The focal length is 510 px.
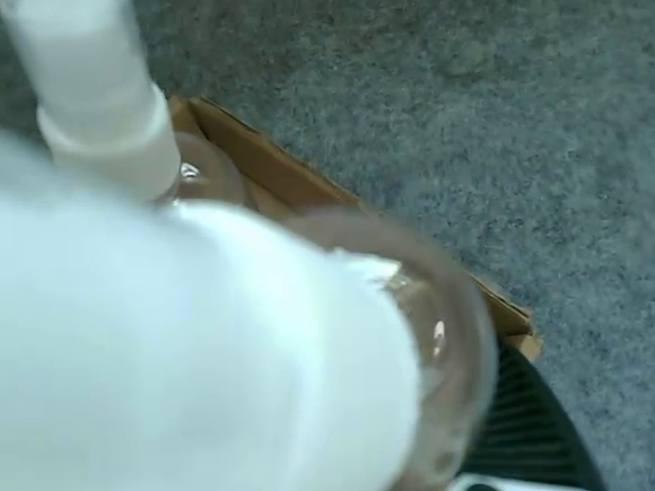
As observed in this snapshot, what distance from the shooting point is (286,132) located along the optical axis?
229 millimetres

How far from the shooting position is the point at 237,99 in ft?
0.77

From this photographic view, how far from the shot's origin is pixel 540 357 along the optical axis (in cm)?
19.6

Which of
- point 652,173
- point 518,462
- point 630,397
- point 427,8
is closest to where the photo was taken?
point 518,462

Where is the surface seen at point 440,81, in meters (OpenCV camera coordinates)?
(0.052, -0.074, 0.230)

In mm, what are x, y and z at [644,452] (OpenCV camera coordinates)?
(115, 75, 184)

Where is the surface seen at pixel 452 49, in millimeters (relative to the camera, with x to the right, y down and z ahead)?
(58, -91, 234)

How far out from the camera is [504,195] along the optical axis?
21.4 centimetres

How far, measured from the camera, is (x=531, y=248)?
0.21 m

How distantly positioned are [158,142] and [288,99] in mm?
146

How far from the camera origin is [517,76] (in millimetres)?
228

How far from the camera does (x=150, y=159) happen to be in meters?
0.10

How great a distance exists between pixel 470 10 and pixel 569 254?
12.3 centimetres

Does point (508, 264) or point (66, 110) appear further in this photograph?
point (508, 264)

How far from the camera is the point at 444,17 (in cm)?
23.9

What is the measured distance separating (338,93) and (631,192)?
0.13m

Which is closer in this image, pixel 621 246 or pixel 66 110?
pixel 66 110

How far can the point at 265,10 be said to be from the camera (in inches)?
9.73

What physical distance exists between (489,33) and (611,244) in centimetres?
11.0

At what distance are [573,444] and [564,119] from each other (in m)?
0.17

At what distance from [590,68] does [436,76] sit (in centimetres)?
6.9

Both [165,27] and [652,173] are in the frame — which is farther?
[165,27]

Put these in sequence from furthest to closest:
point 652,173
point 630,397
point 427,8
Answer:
point 427,8, point 652,173, point 630,397
